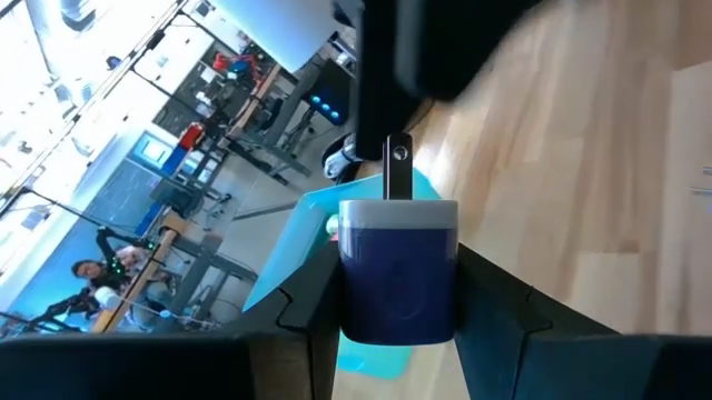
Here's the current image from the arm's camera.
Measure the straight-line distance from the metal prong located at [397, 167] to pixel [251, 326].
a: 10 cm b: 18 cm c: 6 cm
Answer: c
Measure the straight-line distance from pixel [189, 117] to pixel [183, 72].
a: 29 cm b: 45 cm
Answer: b
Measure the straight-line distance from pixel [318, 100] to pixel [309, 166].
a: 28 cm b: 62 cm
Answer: b
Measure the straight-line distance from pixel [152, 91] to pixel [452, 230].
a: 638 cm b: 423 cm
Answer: b
